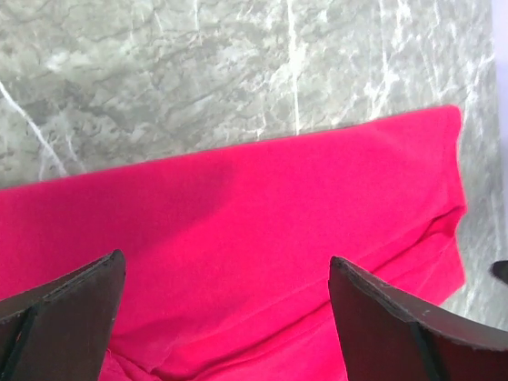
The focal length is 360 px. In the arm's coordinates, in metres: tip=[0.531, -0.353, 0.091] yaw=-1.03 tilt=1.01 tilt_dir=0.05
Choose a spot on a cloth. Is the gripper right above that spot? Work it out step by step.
Cloth: at (225, 345)
Going straight down, the gripper lands at: (161, 248)
Offset right in the picture ≈ 0.046 m
Offset up in the picture ≈ -0.067 m
Picture right, in the arm's axes = (cos(yaw), sin(yaw)) = (cos(-1.03), sin(-1.03)) = (0.515, -0.857)
Picture up, in the arm's axes = (-sin(yaw), cos(yaw)) = (0.857, 0.515)
Move = offset right × picture right + offset up × picture up = 0.046 × (0.515, -0.857) + (-0.067) × (0.857, 0.515) = (-0.034, -0.074) m
Goal = tip + move = (0.531, -0.353) + (-0.034, -0.074) = (0.497, -0.427) m
Distance to move = √((-0.034)² + (-0.074)²) = 0.081 m
Lined up (within 0.02 m)? 0.081 ≥ 0.02, so no
